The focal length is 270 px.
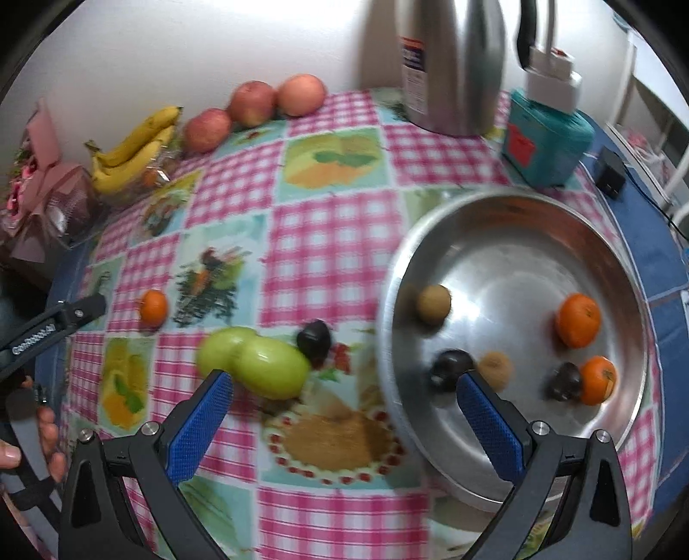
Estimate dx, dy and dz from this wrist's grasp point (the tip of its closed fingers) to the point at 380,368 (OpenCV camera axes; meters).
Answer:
(0.019, 0.003, 0.011)

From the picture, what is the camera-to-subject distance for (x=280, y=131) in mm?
304

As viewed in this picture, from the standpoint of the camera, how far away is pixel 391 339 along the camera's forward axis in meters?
0.147

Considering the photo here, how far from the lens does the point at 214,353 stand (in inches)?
6.29

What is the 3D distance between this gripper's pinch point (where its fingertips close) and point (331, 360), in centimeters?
5.2

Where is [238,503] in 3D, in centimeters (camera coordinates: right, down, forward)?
(-8.1, 15.9, 14.4)

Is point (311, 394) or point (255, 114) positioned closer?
point (311, 394)

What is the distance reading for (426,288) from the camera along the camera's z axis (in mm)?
168

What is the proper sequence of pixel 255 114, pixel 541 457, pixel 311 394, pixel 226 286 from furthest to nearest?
1. pixel 255 114
2. pixel 226 286
3. pixel 311 394
4. pixel 541 457

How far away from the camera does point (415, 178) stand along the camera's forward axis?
0.743ft

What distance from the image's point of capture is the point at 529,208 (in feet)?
0.550

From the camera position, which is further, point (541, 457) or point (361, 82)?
point (361, 82)

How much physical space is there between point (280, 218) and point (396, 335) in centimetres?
15.6

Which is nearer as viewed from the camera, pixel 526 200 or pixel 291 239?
pixel 526 200

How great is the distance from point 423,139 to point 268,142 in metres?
0.198

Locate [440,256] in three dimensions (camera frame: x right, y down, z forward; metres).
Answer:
(0.070, -0.029, 0.180)

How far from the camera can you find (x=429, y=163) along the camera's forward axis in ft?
0.760

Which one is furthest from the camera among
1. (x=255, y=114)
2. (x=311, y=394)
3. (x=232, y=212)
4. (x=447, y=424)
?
(x=255, y=114)

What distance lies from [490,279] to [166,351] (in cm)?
28.9

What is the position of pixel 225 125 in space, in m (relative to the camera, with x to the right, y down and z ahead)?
(-0.176, -0.256, 0.307)

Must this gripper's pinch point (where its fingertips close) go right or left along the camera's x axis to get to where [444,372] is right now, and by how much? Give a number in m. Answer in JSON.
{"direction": "right", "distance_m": 0.059}

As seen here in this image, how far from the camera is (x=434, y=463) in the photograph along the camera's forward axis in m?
0.114

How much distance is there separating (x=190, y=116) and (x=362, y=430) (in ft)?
1.730

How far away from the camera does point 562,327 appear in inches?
5.40

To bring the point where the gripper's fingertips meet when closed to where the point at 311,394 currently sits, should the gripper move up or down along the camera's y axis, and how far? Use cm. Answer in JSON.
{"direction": "down", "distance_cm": 3.1}

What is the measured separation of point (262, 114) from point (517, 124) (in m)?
0.332

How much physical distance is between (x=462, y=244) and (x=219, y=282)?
20.9cm
